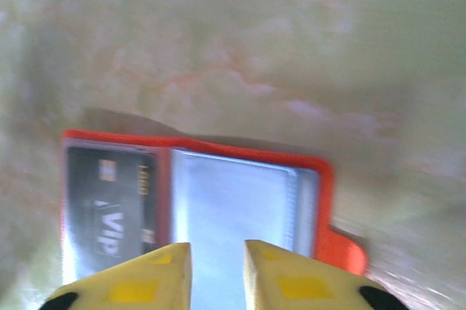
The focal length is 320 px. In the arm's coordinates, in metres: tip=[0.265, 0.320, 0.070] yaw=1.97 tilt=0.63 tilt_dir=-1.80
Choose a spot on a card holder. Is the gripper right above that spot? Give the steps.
Card holder: pixel (234, 198)
Where the gripper would land: (273, 211)
Error right in the image ≈ -0.017 m
Error up in the image ≈ 0.004 m
Image right, in the arm's axes = (cos(yaw), sin(yaw)) = (cos(1.97), sin(1.97)) = (-0.389, 0.921)
Image up, in the arm's axes = (-sin(yaw), cos(yaw)) = (-0.921, -0.389)
Move = error right × image right + error up × image up = -0.017 × (-0.389, 0.921) + 0.004 × (-0.921, -0.389) = (0.003, -0.017) m
Goal = tip + move = (0.265, 0.320) + (0.003, -0.017) = (0.268, 0.303) m
Distance to move = √(0.003² + (-0.017)²) = 0.017 m
Lined up (within 0.02 m)? 0.017 < 0.02, so yes
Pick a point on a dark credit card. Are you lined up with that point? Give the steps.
Dark credit card: pixel (109, 206)
Where the gripper would land: (273, 211)
Error right in the image ≈ -0.086 m
Error up in the image ≈ -0.006 m
Image right, in the arm's axes = (cos(yaw), sin(yaw)) = (cos(1.97), sin(1.97)) = (-0.389, 0.921)
Image up, in the arm's axes = (-sin(yaw), cos(yaw)) = (-0.921, -0.389)
Move = error right × image right + error up × image up = -0.086 × (-0.389, 0.921) + (-0.006) × (-0.921, -0.389) = (0.039, -0.077) m
Goal = tip + move = (0.265, 0.320) + (0.039, -0.077) = (0.304, 0.243) m
Distance to move = √(0.039² + (-0.077)²) = 0.086 m
Lined up (within 0.02 m)? 0.086 ≥ 0.02, so no
